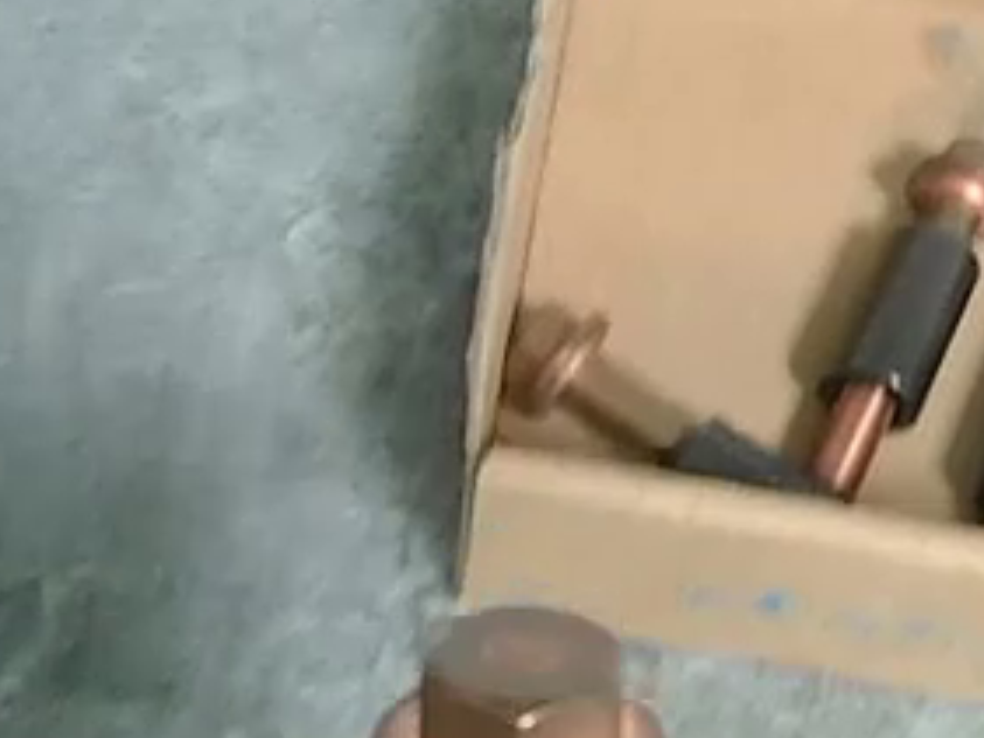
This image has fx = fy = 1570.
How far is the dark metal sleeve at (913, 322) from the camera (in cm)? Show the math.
Physical span ≈ 1.5 cm
Opposite edges: (871, 304), (952, 339)
Span in the image = √((952 − 871)² + (339 − 304)²) = 88 px
Depth = focal length × physical span / span in the image = 1570 × 1.5 / 88 = 26.8 cm
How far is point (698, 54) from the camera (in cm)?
31.8
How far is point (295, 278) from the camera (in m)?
0.281
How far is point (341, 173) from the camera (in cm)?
29.3
